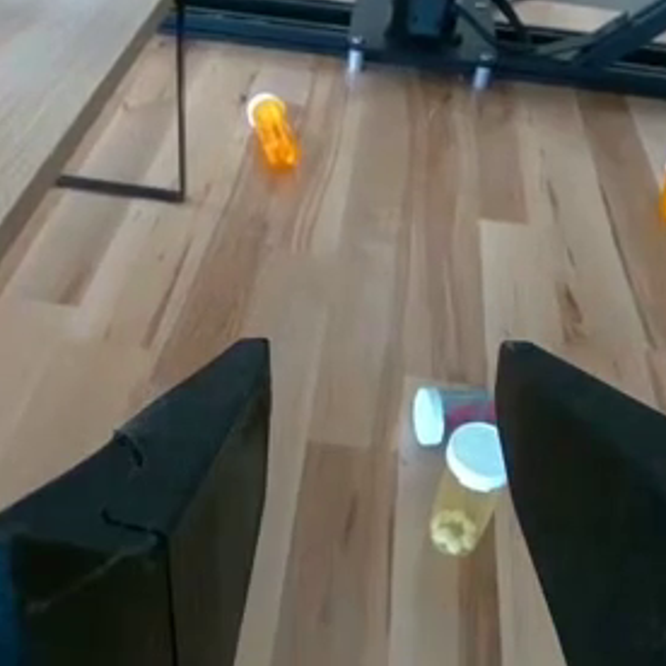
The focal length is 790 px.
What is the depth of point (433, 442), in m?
0.370
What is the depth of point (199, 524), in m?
0.064
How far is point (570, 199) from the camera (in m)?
0.546
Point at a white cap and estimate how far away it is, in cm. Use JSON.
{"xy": [474, 452], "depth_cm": 30.3}
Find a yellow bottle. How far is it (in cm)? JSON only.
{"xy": [264, 107], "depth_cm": 55.7}
